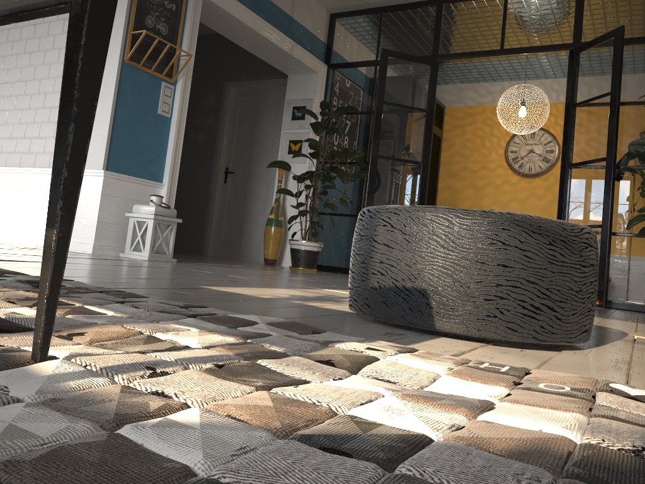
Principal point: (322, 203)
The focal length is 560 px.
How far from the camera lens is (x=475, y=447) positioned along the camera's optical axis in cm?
51

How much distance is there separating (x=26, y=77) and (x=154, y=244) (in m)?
1.88

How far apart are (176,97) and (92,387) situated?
417 centimetres

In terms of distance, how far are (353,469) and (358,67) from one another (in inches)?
241

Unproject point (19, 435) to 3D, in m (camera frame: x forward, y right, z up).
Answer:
(0.40, -0.22, -0.17)

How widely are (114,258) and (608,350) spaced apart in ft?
9.86

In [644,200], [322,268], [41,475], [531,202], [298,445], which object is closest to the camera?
[41,475]

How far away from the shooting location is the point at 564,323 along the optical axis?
142 centimetres

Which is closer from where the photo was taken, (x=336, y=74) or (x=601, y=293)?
(x=601, y=293)

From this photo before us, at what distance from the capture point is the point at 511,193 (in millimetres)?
7855

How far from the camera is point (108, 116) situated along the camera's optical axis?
3982 mm

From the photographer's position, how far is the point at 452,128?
8418 mm

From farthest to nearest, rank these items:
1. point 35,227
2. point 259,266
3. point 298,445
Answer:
point 259,266
point 35,227
point 298,445

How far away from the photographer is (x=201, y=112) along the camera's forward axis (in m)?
7.51

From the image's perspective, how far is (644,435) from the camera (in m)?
0.59

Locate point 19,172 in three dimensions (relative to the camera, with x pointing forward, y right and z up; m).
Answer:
(4.44, -2.42, 0.25)

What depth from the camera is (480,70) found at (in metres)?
7.77

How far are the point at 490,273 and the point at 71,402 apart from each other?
109 centimetres

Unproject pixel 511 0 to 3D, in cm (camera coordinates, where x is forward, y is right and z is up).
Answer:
(552, 187, 201)

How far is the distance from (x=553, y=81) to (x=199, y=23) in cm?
490

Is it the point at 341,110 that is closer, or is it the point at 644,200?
the point at 644,200

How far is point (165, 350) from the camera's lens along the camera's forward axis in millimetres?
785
